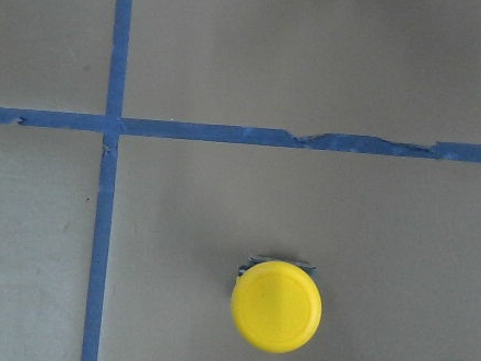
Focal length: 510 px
The span of the yellow button from edge to edge is 44 millimetres.
